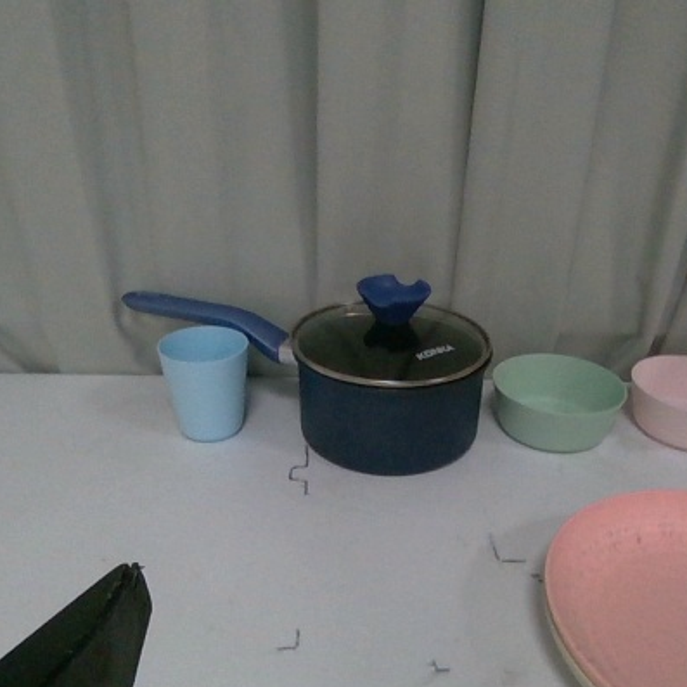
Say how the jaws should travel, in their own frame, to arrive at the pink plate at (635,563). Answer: Right: 185 mm; down: 247 mm; forward: 281 mm.
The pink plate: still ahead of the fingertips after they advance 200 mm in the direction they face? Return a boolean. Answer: True
